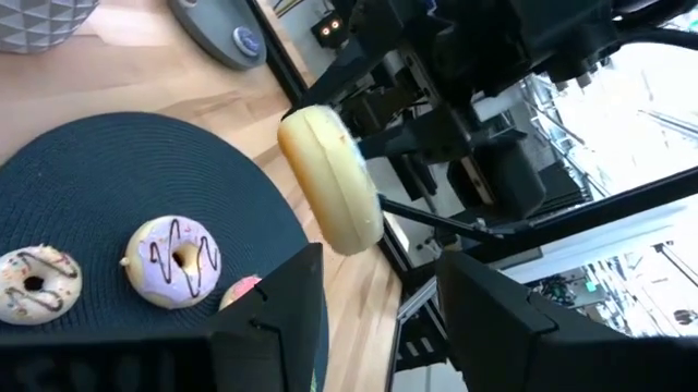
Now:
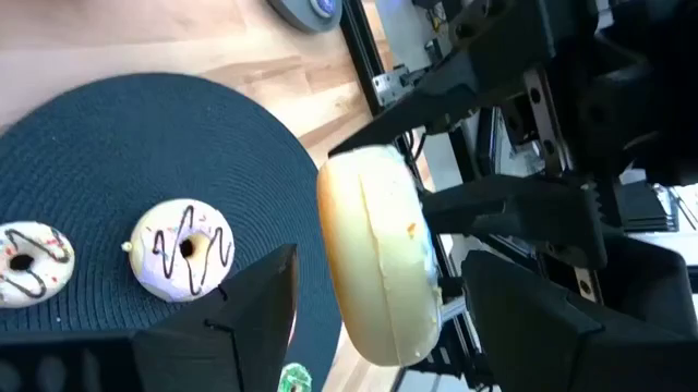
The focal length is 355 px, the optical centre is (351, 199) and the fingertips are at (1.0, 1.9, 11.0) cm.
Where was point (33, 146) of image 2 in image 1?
[23, 183]
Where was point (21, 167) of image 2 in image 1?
[15, 202]
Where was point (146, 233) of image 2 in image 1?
[141, 246]
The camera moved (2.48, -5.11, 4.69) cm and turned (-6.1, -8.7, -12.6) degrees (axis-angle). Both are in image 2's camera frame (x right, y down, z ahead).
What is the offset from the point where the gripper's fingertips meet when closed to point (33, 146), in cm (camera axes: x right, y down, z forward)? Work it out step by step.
Same point in image 1: (23, 183)
Lens distortion: small
With the camera's turn undone = (23, 183) rotated by (6.1, 8.7, 12.6) degrees = (120, 90)
Shift in x = 120 − 33 = 87 px
Pixels from centre = 120 − 351 = -231 px
Depth = (focal length × move right − pixels from centre × move ahead) ÷ shift = (355 × 2.48 − (-231) × 4.69) ÷ 87 = (880.4 − (-1083.39)) ÷ 87 = 1963.79 ÷ 87 = 22.6 cm
Right of the camera ≈ -20.6 cm
Down from the camera ≈ -3.4 cm
From the fingertips = (right, down, depth) − fingertips = (-20.6, -3.4, 22.6) − (1.0, 1.9, 11.0) = (-21.6, -5.3, 11.6) cm
Is that point where the fingertips would close? no
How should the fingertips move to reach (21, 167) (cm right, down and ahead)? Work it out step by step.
Same point in image 1: (15, 202)
Lens distortion: small
With the camera's turn undone = (15, 202) rotated by (6.1, 8.7, 12.6) degrees = (111, 106)
Shift in x = 111 − 21 = 90 px
Pixels from centre = 111 − 351 = -240 px
Depth = (focal length × move right − pixels from centre × move ahead) ÷ shift = (355 × 2.48 − (-240) × 4.69) ÷ 90 = (880.4 − (-1125.6)) ÷ 90 = 2006 ÷ 90 = 22.3 cm
Right of the camera ≈ -21.1 cm
Down from the camera ≈ -2.1 cm
From the fingertips = (right, down, depth) − fingertips = (-21.1, -2.1, 22.3) − (1.0, 1.9, 11.0) = (-22.1, -4.0, 11.3) cm
Is that point where the fingertips would close? no
